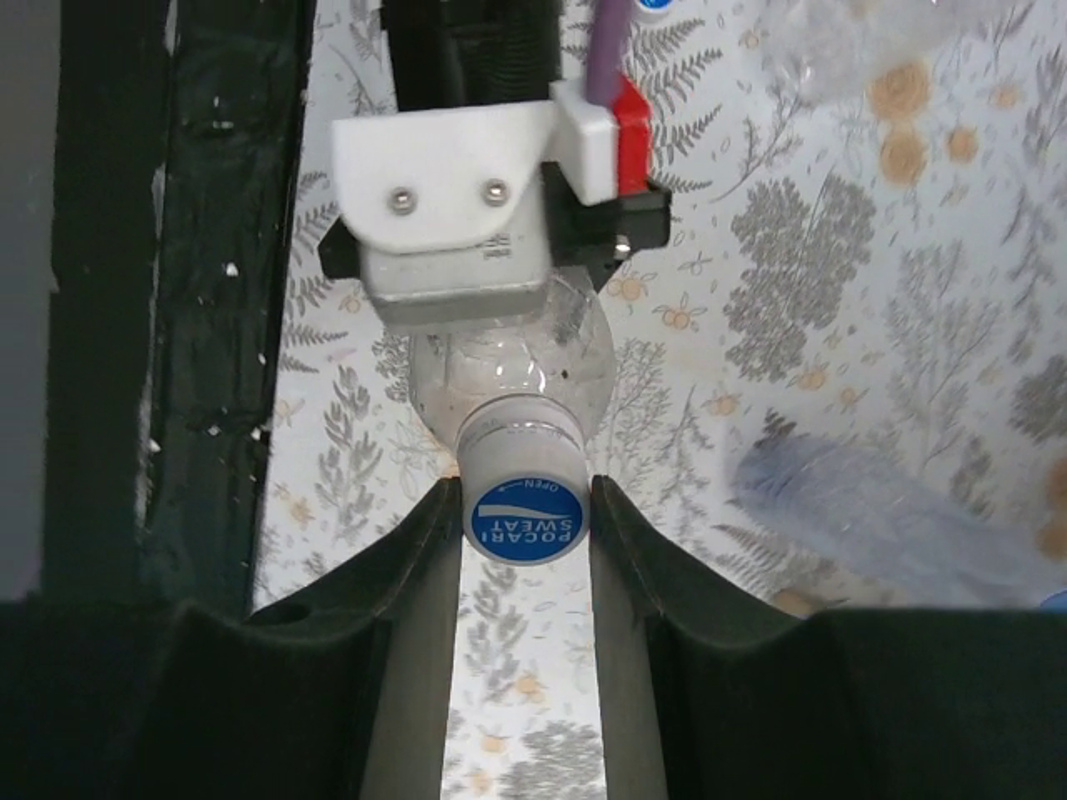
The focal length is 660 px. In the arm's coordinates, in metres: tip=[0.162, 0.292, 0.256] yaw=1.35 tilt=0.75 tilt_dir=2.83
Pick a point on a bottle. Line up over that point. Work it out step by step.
Bottle: pixel (512, 395)
Spot straight below the gripper: (528, 491)
Offset right in the image ~ -0.002 m
Offset up in the image ~ 0.020 m
Image right, in the arm's axes = (cos(yaw), sin(yaw)) = (cos(1.35), sin(1.35)) = (0.219, 0.976)
Image up, in the arm's axes = (-sin(yaw), cos(yaw)) = (-0.976, 0.219)
Move = offset right * image right + offset up * image up = -0.002 * (0.219, 0.976) + 0.020 * (-0.976, 0.219) = (-0.020, 0.002) m
Goal = tip + move = (0.162, 0.292) + (-0.020, 0.002) = (0.142, 0.294) m
Distance to move = sqrt((-0.020)**2 + 0.002**2) = 0.02010 m
Already lined up (within 0.02 m)? 0.02010 >= 0.02, so no
